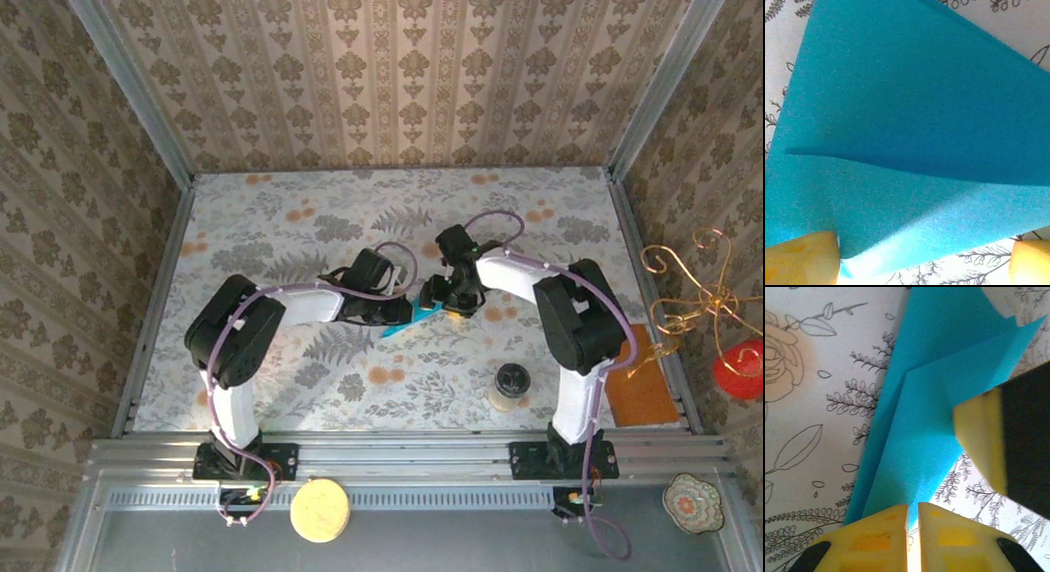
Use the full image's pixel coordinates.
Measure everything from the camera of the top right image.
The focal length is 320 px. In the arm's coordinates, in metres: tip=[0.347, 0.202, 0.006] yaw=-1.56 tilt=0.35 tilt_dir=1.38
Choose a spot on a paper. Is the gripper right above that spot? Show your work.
Paper: pixel (935, 117)
Spot straight below the gripper: (933, 245)
Error right in the picture ≈ 0.001 m
Error up in the picture ≈ 0.041 m
Picture right, in the arm's axes = (cos(yaw), sin(yaw)) = (cos(-1.56), sin(-1.56)) = (0.011, -1.000)
Picture up, in the arm's axes = (-sin(yaw), cos(yaw)) = (1.000, 0.011)
Move = error right * picture right + error up * picture up = 0.001 * (0.011, -1.000) + 0.041 * (1.000, 0.011) = (0.041, -0.001) m
Target = tip + move = (0.347, 0.202) + (0.041, -0.001) = (0.388, 0.201) m
Distance to move = sqrt(0.041^2 + (-0.001)^2) = 0.041 m
Lined up (within 0.02 m)? 0.041 >= 0.02, so no
